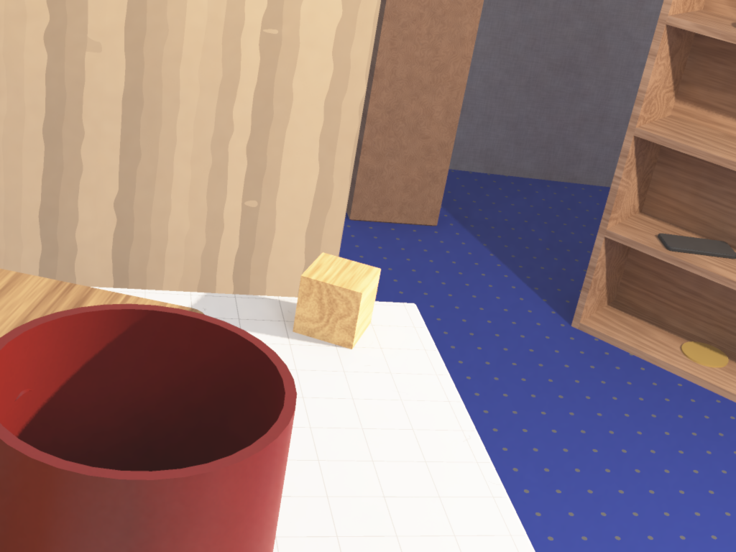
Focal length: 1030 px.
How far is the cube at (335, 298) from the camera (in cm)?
54.0
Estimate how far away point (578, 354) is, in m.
1.965
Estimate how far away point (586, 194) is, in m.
2.802
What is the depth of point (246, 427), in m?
0.289
